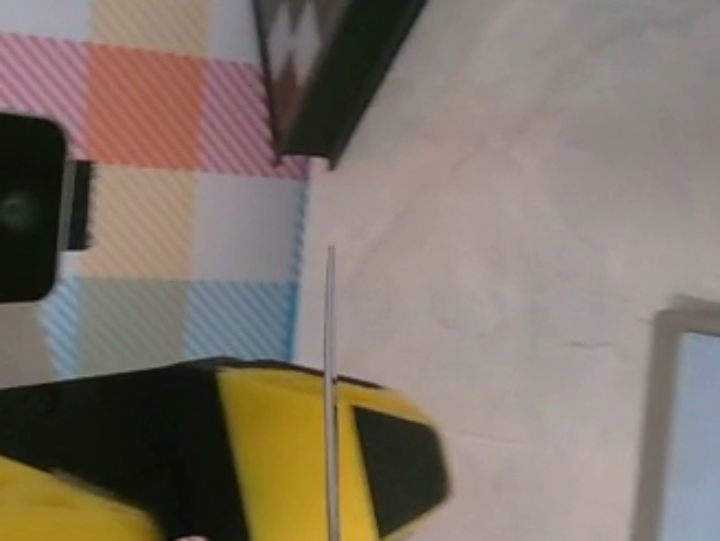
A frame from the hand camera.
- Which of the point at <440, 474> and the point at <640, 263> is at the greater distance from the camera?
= point at <640, 263>
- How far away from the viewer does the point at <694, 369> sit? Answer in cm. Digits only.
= 28.9
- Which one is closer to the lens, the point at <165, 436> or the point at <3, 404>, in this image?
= point at <3, 404>
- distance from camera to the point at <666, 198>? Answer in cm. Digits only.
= 30.8
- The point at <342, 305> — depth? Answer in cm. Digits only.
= 58.5
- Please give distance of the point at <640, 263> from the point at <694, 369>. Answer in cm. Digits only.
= 4.7
